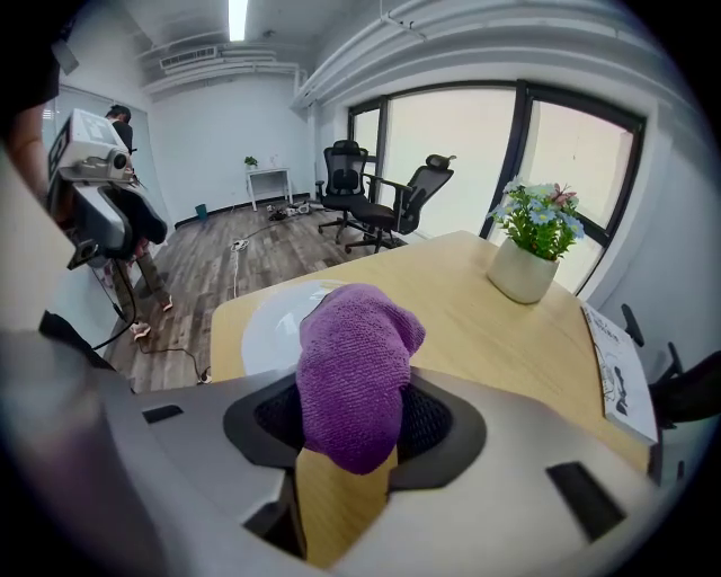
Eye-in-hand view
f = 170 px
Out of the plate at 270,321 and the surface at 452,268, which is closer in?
plate at 270,321
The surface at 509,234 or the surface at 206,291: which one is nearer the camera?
surface at 509,234
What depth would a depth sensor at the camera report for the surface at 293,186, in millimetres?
3319
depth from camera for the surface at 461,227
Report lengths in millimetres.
1514
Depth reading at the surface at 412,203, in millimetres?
1434
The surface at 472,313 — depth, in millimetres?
192
